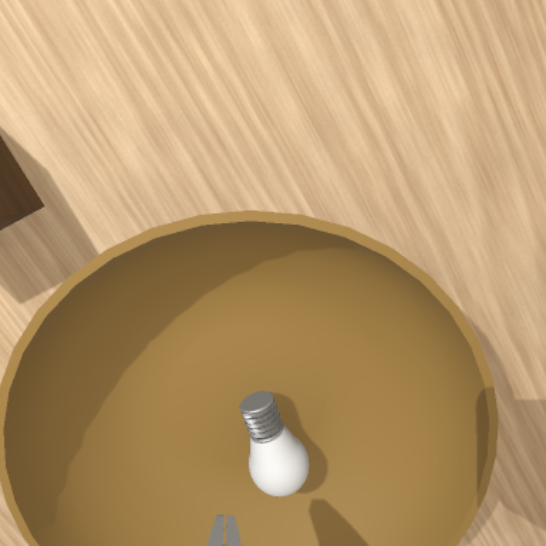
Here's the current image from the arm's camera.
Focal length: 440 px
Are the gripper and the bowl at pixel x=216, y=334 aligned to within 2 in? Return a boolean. True
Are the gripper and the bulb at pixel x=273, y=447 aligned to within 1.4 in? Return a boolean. True
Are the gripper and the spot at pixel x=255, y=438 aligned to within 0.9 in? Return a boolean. True
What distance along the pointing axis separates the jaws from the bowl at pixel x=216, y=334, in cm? ~5.6 cm
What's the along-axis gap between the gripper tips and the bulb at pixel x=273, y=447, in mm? ~36 mm
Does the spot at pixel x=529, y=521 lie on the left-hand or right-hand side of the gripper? Right
